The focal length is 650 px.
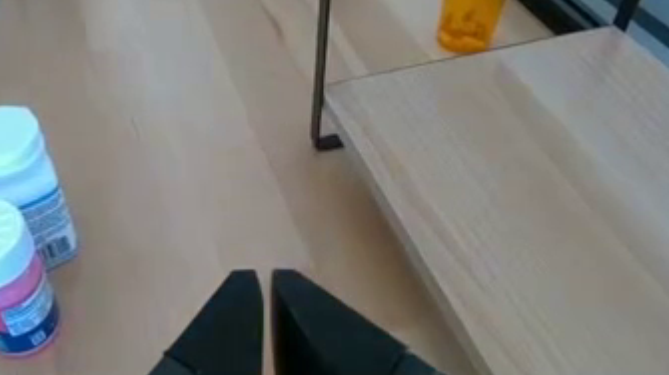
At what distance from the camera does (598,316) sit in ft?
0.93

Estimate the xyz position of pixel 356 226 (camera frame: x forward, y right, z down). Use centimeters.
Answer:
(36.1, 1.0, 2.1)

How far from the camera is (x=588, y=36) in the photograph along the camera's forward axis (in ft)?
1.41

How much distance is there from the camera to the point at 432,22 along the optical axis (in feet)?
1.67

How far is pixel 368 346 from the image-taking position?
75 millimetres

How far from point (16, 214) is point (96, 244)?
85 mm

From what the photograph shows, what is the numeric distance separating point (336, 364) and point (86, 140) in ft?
1.20

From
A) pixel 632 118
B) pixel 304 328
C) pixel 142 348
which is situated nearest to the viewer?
pixel 304 328

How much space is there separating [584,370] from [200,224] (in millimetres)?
196

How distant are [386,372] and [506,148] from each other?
29.4 cm

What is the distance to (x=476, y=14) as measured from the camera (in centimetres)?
46.7

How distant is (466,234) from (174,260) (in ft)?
0.48

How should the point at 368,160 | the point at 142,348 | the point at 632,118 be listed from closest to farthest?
the point at 142,348
the point at 368,160
the point at 632,118

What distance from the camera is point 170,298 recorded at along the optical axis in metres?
0.32

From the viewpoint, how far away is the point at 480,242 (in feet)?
0.98

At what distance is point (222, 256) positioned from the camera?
34.0 cm

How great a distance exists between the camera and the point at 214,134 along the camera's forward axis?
40.7 cm

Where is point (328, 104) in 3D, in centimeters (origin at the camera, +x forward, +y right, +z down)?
(37.3, -0.5, -4.7)

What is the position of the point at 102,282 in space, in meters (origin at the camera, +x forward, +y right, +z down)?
(0.323, -0.121, 0.050)

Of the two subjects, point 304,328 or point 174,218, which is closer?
point 304,328

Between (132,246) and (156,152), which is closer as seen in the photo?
(132,246)

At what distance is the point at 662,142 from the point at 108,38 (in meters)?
0.37

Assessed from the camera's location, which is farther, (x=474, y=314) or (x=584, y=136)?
(x=584, y=136)
